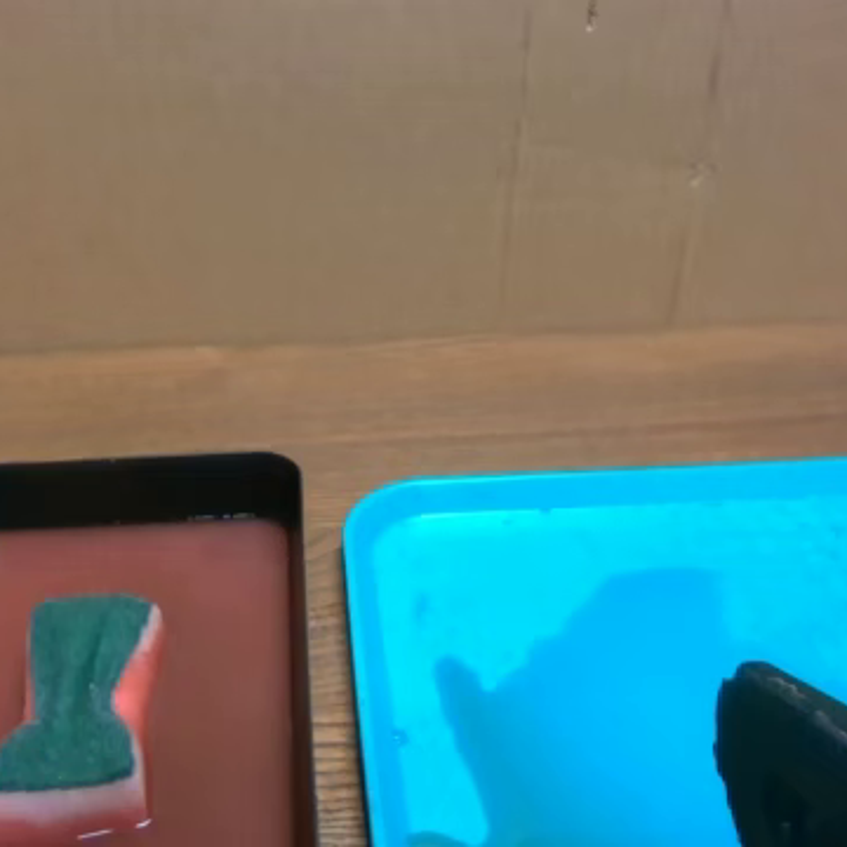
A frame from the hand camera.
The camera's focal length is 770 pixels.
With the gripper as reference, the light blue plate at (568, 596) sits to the right.
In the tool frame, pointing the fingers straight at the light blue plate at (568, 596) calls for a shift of 10 cm right and 15 cm down.
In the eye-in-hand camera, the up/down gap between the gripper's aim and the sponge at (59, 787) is 14 cm down.
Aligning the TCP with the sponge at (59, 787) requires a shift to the left.
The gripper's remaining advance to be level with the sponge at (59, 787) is 10 cm.
